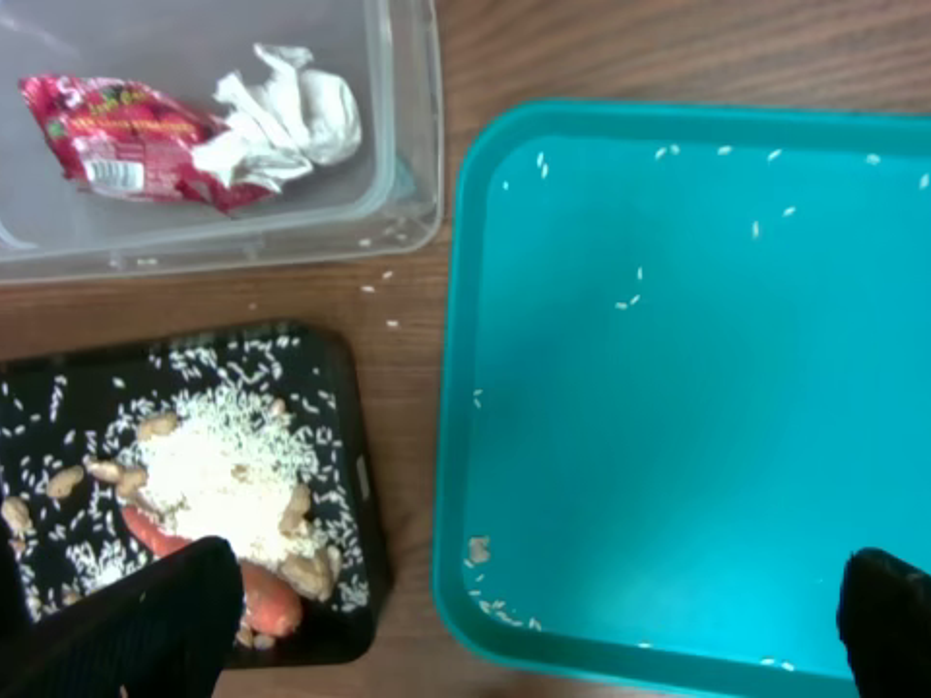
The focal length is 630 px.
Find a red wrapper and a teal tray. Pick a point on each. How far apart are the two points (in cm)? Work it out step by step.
Red wrapper: pixel (121, 128), depth ≈ 33.4 cm
Teal tray: pixel (805, 320), depth ≈ 31.8 cm
Gap across the image ≈ 37.3 cm
Depth gap = 33.4 - 31.8 = 1.6 cm
Distance = √(gap across the image² + depth gap²) = √(37.3² + 1.6²) = 37.3 cm
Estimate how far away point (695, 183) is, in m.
0.32
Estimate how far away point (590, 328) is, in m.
0.33
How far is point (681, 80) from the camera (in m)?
0.32
